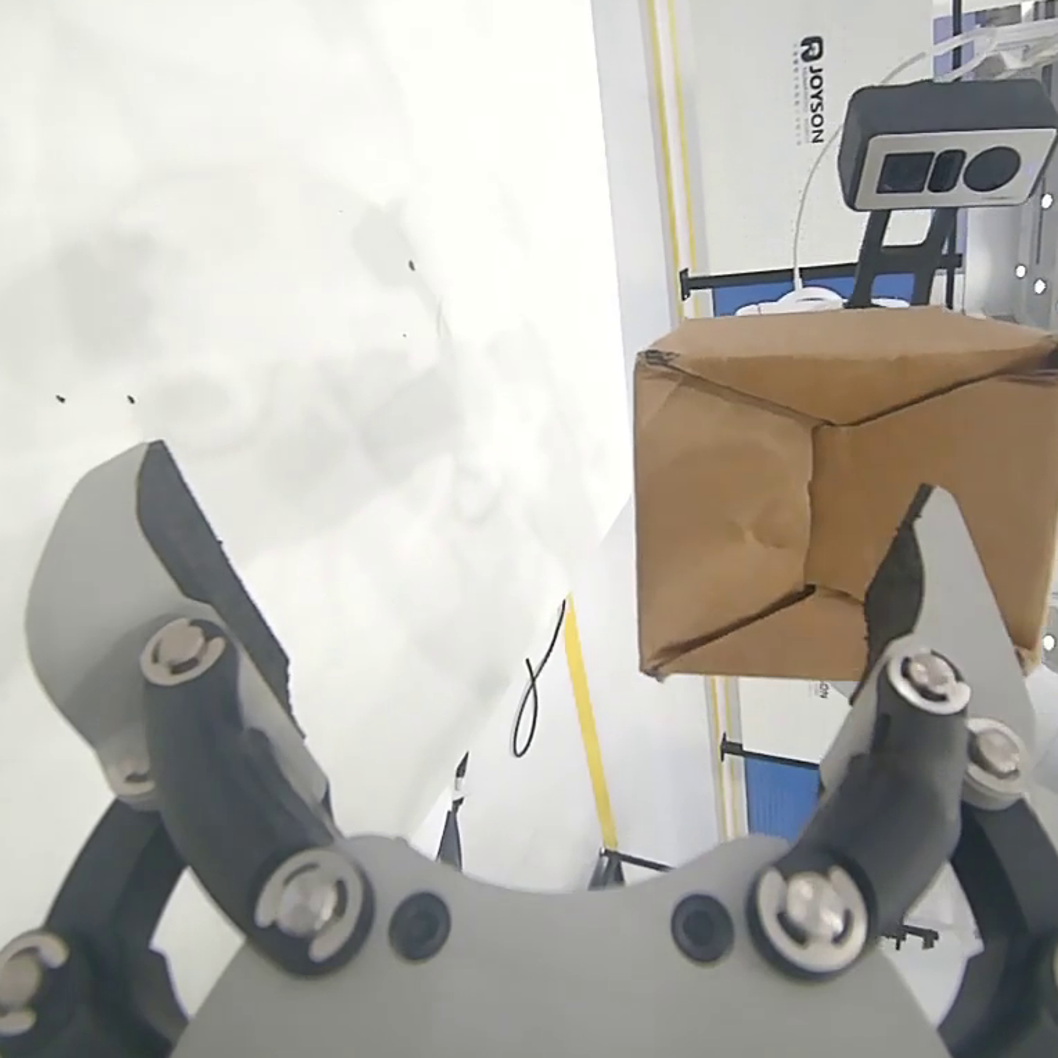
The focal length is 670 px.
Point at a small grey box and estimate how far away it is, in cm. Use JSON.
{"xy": [975, 141], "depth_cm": 21.9}
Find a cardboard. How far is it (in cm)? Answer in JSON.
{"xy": [784, 441], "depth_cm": 14.6}
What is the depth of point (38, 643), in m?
0.076
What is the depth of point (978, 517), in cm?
13.6
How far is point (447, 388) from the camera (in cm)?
43.6
